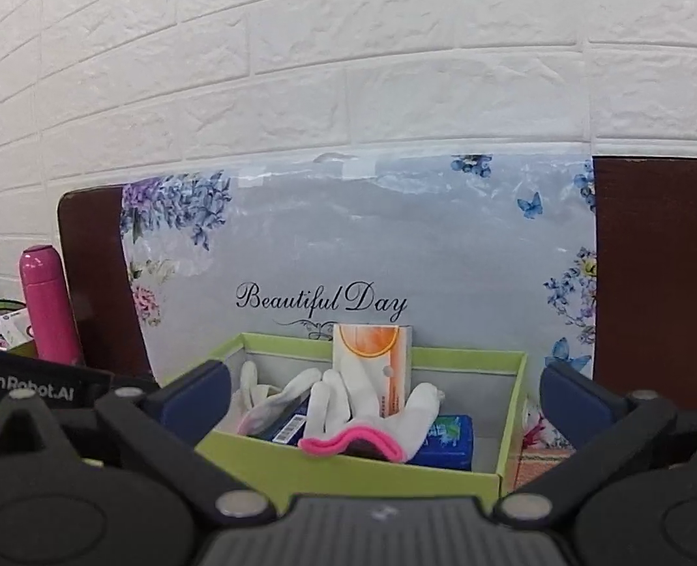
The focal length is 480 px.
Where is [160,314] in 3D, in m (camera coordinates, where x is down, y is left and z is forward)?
(0.038, 0.213, 0.519)

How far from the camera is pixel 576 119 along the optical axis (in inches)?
12.92

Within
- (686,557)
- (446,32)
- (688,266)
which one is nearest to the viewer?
(686,557)

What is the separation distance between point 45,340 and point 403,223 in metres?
0.486

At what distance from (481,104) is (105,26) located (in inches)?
18.39

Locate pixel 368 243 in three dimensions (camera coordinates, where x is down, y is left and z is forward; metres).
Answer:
(-0.032, -0.016, 0.400)

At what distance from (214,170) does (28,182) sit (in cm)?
40.7

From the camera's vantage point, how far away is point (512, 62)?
1.099 feet

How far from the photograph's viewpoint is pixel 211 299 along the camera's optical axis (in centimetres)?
48.2

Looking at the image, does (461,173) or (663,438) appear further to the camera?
(461,173)

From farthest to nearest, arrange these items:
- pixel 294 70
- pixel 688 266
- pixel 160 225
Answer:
1. pixel 160 225
2. pixel 294 70
3. pixel 688 266

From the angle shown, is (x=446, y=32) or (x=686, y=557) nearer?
(x=686, y=557)

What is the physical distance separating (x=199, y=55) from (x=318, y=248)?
0.241 metres

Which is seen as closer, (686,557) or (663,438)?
(686,557)

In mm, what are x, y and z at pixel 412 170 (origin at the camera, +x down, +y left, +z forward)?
(-87, -50, 370)

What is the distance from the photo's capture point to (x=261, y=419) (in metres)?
0.371

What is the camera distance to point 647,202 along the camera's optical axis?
30.4 cm

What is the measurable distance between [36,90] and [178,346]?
0.447 m

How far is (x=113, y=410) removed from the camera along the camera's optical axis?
3.25 inches

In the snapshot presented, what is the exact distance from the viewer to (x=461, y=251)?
0.370 metres

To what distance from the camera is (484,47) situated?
13.39 inches

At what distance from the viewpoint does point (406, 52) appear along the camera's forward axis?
14.38 inches
